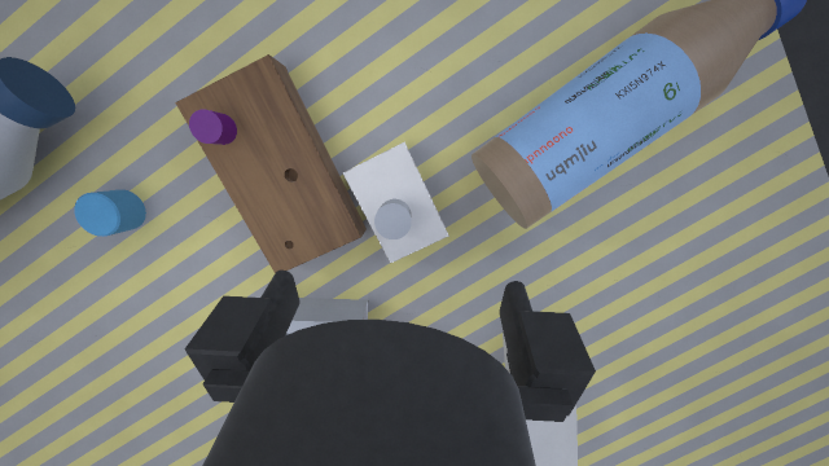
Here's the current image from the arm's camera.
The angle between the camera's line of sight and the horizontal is 77°.
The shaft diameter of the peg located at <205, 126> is 0.016 m.
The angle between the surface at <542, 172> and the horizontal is 3°.
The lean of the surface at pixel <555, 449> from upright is 55°.
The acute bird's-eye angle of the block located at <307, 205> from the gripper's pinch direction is 64°.
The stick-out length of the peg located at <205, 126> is 0.014 m.
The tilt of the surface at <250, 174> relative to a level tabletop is 0°.
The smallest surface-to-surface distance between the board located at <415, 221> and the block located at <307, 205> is 0.006 m.
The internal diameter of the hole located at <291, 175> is 0.008 m.
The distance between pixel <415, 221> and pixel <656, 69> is 0.136 m.
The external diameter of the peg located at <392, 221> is 0.020 m.
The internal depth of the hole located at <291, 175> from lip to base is 0.007 m.
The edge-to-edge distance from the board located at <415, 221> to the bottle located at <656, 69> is 0.031 m.
